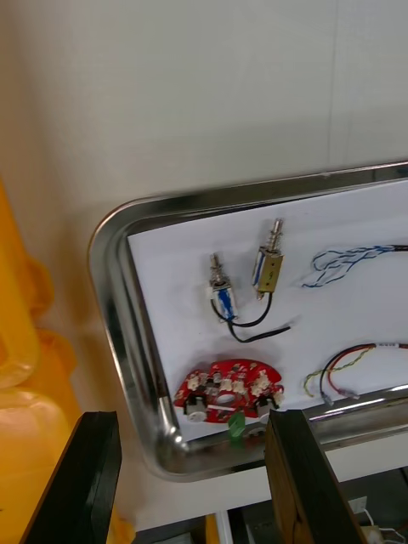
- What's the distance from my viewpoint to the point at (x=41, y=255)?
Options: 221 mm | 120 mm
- 221 mm
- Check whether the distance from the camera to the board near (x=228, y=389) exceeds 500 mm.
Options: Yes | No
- No
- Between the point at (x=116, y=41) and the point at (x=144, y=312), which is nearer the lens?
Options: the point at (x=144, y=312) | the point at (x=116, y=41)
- the point at (x=116, y=41)
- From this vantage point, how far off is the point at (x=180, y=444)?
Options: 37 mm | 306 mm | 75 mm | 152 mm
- 306 mm
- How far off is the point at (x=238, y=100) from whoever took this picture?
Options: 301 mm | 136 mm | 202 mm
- 202 mm
